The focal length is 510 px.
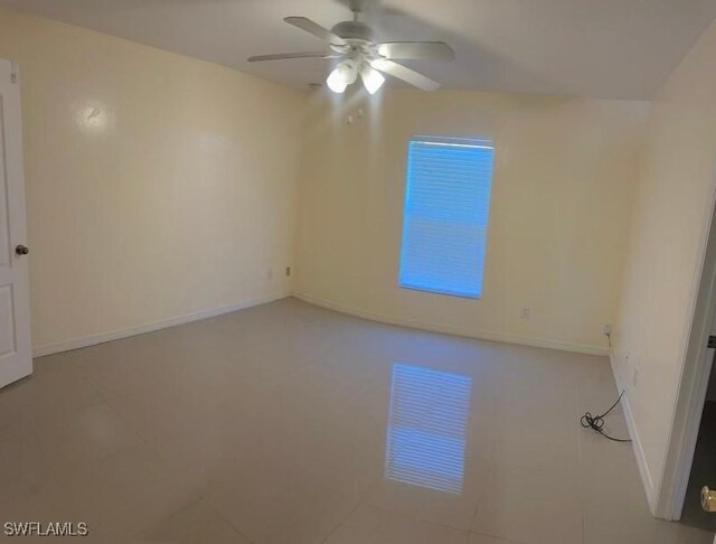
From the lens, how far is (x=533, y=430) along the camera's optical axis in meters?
3.15

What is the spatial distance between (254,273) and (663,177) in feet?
12.9

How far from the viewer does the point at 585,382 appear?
403 centimetres

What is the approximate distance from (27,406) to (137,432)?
75 cm

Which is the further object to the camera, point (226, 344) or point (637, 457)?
point (226, 344)

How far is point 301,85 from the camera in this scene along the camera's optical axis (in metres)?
5.27

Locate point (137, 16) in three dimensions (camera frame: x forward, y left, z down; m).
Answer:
(3.22, 1.40, -1.62)

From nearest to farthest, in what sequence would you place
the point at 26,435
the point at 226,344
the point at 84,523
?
1. the point at 84,523
2. the point at 26,435
3. the point at 226,344

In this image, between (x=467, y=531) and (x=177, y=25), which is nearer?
(x=467, y=531)

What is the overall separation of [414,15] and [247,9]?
3.13 ft

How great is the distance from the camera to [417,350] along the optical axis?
4.57 m

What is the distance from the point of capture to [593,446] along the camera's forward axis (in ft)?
9.89

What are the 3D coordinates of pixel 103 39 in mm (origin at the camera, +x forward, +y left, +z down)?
(3777, 1896, -1729)

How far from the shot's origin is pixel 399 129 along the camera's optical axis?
16.8 feet

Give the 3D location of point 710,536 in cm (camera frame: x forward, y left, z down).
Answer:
(220, -153, 115)

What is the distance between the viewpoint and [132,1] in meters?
2.93

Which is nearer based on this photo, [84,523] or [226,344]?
[84,523]

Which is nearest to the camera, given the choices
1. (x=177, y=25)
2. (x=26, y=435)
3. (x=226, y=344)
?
(x=26, y=435)

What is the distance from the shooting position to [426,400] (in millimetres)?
3521

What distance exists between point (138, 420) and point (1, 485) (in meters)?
0.75

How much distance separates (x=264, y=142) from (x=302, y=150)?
58cm

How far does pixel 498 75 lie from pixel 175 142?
2780 mm

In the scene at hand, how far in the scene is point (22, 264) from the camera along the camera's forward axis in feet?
10.7
